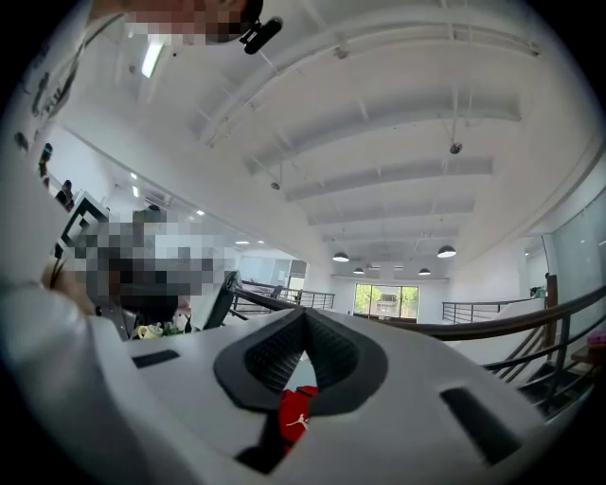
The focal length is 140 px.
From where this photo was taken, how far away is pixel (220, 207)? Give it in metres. Roughly 3.036 metres.
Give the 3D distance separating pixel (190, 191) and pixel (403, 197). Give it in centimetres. Just about 533.3 centimetres.
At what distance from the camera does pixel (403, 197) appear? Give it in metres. Roughly 3.539 metres.
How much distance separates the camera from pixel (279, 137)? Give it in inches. 99.9 inches, roughly.
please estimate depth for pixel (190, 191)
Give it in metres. Looks like 2.441 metres.
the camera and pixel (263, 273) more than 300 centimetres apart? yep
